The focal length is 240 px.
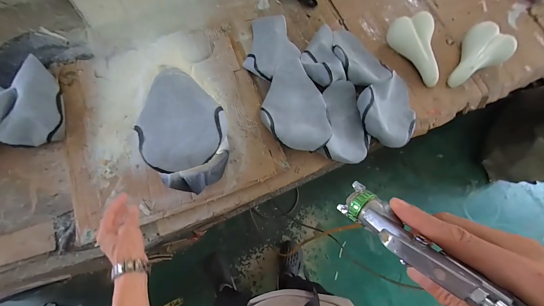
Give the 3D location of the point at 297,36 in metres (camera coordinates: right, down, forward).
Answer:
(0.098, -0.444, 0.909)

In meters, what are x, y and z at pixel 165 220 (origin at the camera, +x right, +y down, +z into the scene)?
(-0.301, 0.191, 0.673)

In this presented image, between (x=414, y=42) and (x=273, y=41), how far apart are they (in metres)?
0.55

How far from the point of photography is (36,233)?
0.64 m

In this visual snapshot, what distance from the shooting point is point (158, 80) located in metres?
0.64

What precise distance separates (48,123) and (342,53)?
890 mm

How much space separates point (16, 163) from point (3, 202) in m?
0.11

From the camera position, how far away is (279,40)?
0.77 meters

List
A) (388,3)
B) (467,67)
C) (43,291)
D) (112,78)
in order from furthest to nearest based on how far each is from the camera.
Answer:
(43,291)
(388,3)
(467,67)
(112,78)

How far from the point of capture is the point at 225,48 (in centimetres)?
80.6

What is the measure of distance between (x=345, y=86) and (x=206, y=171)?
541 millimetres

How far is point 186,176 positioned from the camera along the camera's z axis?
1.994 feet

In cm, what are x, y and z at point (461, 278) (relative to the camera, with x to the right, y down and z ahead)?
(11.6, 7.7, 14.6)

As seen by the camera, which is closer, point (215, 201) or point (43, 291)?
point (215, 201)

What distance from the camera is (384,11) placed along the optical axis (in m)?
1.02

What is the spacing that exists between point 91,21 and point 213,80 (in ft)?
1.49

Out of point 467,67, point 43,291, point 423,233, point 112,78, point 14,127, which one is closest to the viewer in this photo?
point 423,233

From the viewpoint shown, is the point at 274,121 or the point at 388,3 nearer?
the point at 274,121

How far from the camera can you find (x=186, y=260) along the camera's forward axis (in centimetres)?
133.7

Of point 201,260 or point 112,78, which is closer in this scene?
point 112,78

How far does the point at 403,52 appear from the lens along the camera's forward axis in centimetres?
91.9

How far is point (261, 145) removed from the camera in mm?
704

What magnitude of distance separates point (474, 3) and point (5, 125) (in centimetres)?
178.9
